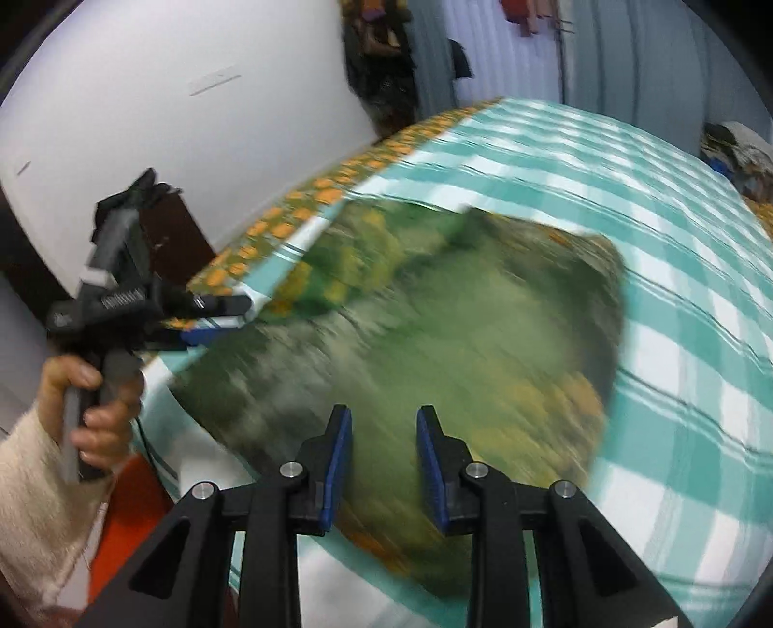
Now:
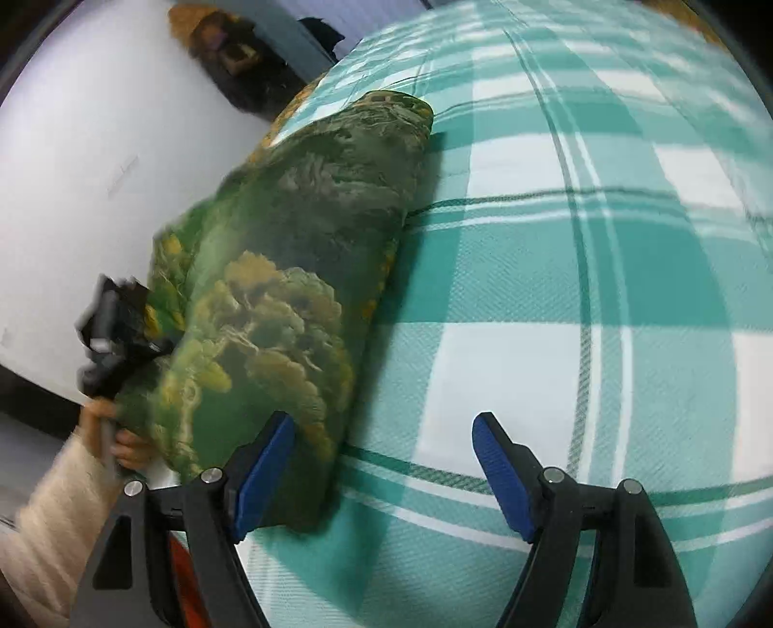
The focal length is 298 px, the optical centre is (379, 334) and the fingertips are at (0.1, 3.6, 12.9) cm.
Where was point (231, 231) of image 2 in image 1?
[555, 328]
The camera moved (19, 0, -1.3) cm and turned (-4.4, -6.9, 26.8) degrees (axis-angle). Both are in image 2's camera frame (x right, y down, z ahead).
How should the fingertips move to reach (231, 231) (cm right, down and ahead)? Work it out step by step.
Same point in image 1: (555, 328)
Lens distortion: too large to triangulate
Depth by eye ≈ 15.7 cm
Right of the camera ≈ -9.0 cm
Down from the camera ≈ -6.2 cm
From the fingertips = (right, down, depth) − fingertips = (-9.0, -6.2, 15.7) − (0.1, 3.6, 12.9) = (-9.1, -9.8, 2.8) cm
Is that point where the fingertips would close? no
